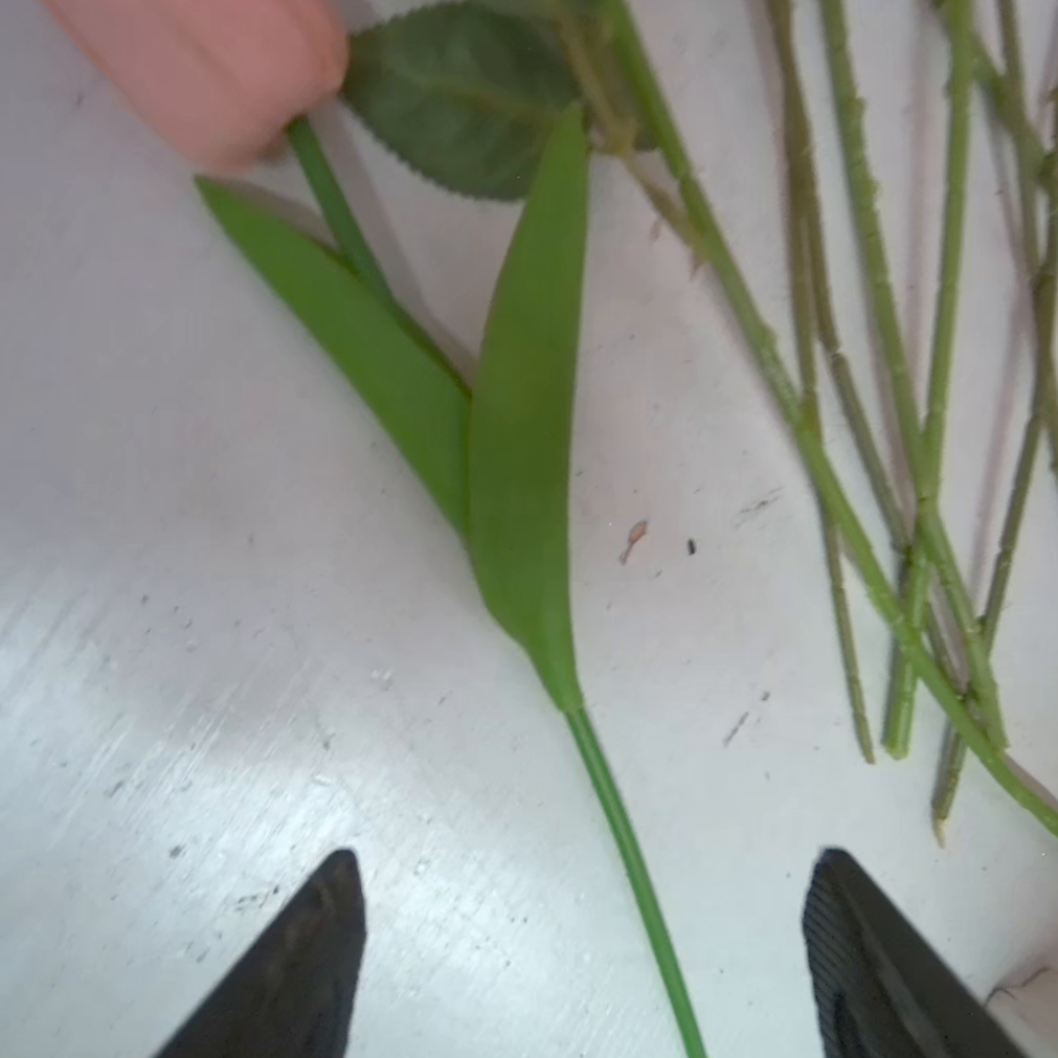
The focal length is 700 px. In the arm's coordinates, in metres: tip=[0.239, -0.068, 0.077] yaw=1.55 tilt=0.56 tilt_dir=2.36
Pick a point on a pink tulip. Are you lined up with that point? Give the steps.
Pink tulip: pixel (181, 12)
Going straight down, the gripper lands at: (466, 718)
Offset right in the picture ≈ -0.046 m
Offset up in the picture ≈ 0.115 m
Picture right, in the arm's axes = (cos(yaw), sin(yaw)) = (cos(1.55), sin(1.55)) = (0.021, 1.000)
Picture up, in the arm's axes = (-sin(yaw), cos(yaw)) = (-1.000, 0.021)
Move = offset right × picture right + offset up × picture up = -0.046 × (0.021, 1.000) + 0.115 × (-1.000, 0.021) = (-0.116, -0.044) m
Target = tip + move = (0.239, -0.068) + (-0.116, -0.044) = (0.123, -0.112) m
Distance to move = √((-0.116)² + (-0.044)²) = 0.124 m
Lined up (within 0.02 m)? 0.124 ≥ 0.02, so no
